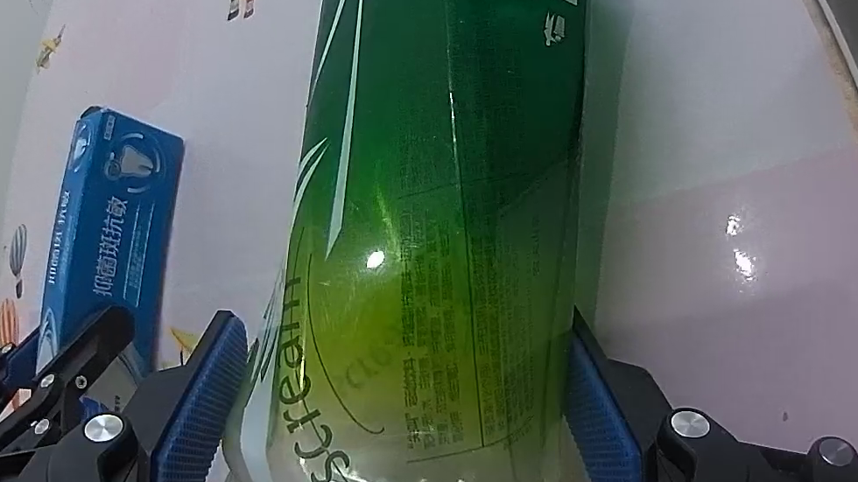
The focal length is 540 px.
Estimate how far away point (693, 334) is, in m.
0.11
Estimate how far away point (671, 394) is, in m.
0.11
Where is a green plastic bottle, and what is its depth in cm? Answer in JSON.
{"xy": [458, 135], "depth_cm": 9.2}
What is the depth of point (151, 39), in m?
0.28
